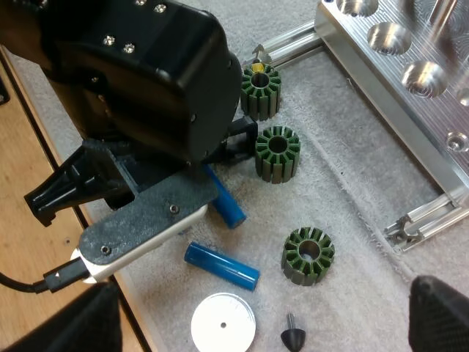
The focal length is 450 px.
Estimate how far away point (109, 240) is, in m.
0.246
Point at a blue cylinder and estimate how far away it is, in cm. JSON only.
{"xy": [218, 264], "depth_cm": 36.8}
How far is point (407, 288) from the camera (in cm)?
36.9
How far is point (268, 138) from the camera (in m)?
0.387
